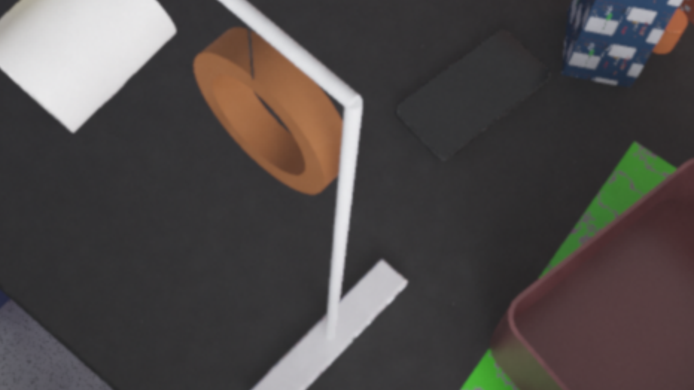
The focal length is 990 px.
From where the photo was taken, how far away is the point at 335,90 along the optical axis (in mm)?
472

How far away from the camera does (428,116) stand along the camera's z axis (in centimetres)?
91.4

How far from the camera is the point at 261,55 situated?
1.812 ft

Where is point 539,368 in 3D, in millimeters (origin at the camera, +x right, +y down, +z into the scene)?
(148, 133, 750)

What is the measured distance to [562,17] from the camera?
978 millimetres

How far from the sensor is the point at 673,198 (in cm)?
89.3

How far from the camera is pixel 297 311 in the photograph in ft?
2.751

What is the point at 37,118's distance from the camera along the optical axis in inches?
35.58

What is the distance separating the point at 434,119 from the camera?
0.913m

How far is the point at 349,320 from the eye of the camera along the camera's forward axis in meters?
0.825
